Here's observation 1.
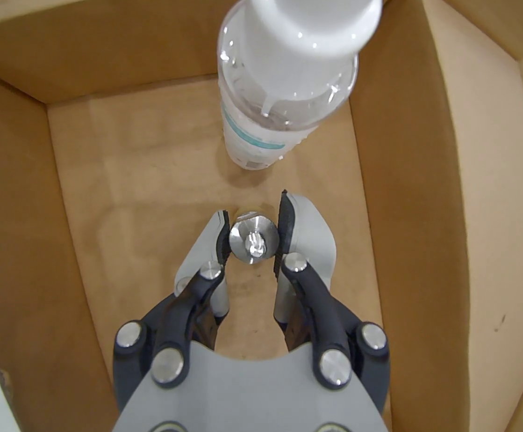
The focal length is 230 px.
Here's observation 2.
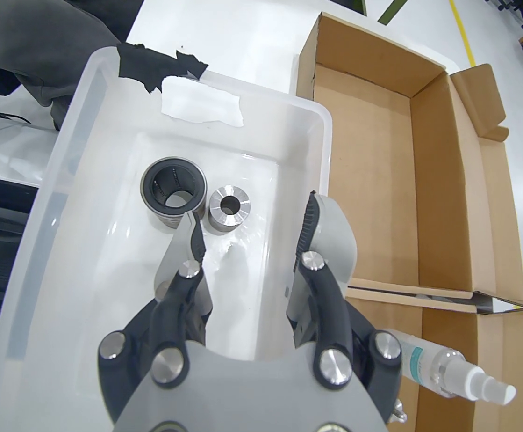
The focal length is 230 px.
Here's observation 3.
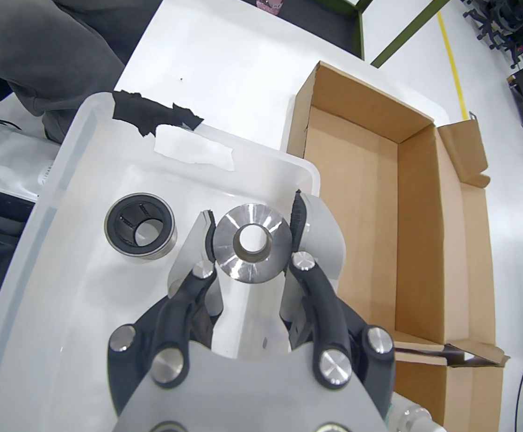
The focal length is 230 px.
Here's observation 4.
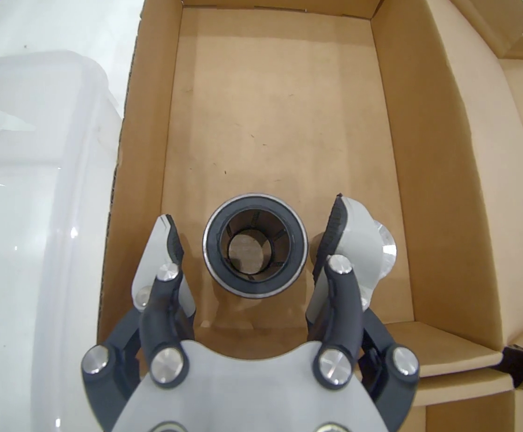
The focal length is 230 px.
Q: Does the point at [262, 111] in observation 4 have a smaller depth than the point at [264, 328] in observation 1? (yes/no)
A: no
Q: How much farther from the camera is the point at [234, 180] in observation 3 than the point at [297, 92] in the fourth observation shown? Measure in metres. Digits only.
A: 0.048
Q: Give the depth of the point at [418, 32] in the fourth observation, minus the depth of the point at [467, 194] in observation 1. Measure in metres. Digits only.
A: 0.068
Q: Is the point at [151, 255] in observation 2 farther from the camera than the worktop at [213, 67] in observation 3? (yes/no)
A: no
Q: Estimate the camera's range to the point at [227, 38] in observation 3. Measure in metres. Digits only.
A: 0.331
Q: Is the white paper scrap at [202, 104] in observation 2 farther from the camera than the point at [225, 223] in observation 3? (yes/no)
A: yes
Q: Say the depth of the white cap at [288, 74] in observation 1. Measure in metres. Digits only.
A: 0.048
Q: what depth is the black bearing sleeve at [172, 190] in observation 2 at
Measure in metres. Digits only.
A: 0.232
